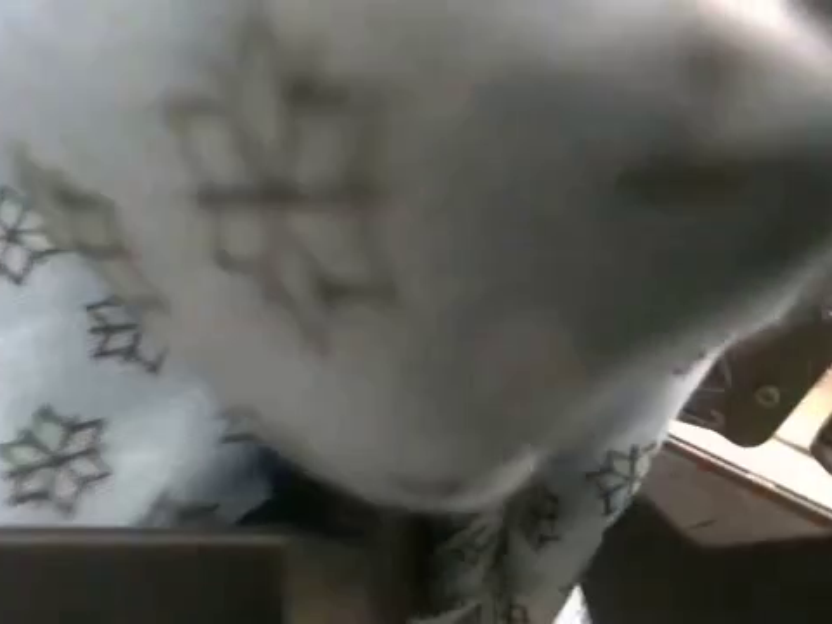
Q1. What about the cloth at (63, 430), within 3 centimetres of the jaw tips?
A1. no

